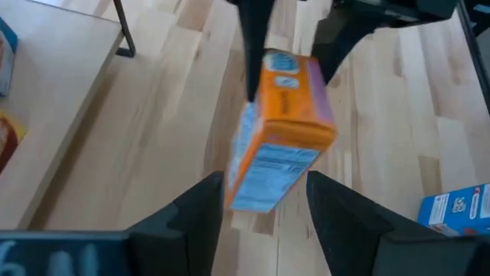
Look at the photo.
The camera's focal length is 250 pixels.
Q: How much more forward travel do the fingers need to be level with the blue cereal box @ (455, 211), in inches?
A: 4.2 in.
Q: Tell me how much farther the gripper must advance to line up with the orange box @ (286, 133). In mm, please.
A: 33 mm.
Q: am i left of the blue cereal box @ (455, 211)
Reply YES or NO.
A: YES.
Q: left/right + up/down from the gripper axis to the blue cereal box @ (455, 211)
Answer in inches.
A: 7.7 in to the right and 3.7 in down.
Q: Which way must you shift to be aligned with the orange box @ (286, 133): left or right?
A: Right.
